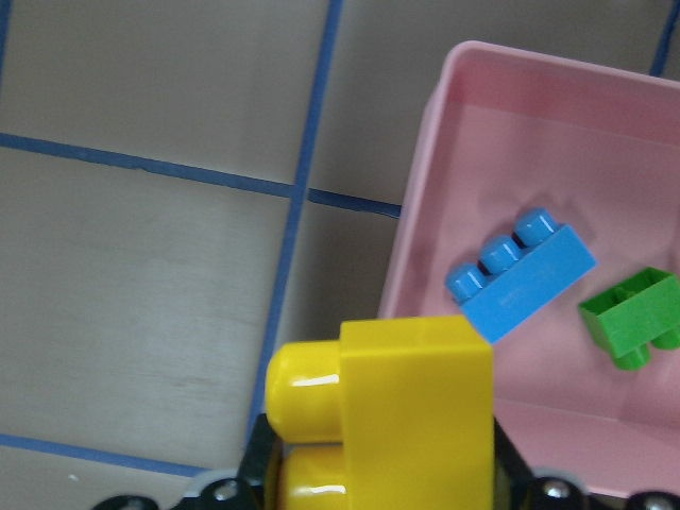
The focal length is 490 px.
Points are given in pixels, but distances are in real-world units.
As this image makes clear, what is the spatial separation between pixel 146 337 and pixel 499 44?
346mm

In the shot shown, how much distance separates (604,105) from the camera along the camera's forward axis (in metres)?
0.322

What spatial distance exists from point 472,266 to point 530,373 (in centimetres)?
10.7

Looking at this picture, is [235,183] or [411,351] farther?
[235,183]

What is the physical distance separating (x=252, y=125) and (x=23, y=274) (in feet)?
0.685

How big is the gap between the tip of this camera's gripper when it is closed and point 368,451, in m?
0.029

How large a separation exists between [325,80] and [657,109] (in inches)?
8.75

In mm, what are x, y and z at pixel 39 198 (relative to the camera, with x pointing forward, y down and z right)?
(368, -42, -229)

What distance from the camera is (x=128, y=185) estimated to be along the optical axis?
0.369 m

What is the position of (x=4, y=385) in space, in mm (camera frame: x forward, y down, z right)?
(380, 102, -264)

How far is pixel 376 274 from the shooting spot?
1.237 ft

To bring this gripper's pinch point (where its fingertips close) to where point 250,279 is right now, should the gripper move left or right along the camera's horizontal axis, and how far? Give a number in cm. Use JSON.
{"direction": "left", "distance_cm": 8.3}

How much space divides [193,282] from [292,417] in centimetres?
25.5

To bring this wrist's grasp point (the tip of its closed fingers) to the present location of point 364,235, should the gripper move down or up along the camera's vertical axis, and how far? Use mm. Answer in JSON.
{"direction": "up", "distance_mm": 73}

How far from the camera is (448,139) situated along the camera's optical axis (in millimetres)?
367

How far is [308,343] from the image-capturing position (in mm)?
156

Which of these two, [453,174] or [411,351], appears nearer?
[411,351]

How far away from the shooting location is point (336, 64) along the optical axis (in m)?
0.361

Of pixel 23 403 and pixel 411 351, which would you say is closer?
pixel 411 351

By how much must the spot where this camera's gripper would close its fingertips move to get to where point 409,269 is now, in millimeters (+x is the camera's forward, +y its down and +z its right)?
(215, -47, 38)

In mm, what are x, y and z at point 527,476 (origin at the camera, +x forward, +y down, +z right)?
(116, 52, 43)

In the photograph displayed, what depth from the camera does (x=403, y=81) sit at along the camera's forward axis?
363mm

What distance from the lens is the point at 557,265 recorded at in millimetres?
347

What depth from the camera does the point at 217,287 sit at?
372mm

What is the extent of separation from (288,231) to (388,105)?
11.9 cm
